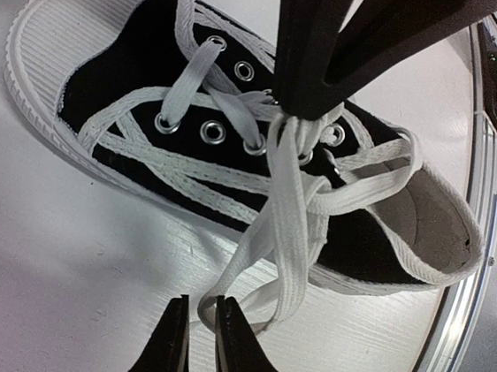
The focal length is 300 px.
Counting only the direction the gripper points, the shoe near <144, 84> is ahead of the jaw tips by 0.043 m.
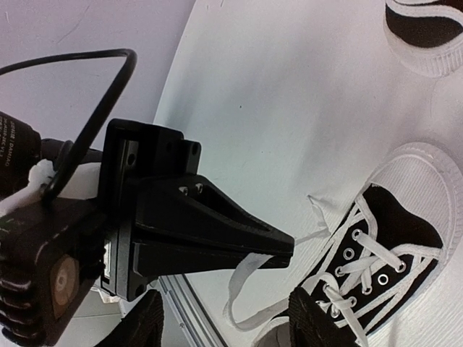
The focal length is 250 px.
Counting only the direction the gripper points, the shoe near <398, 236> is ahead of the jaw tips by 0.047 m.
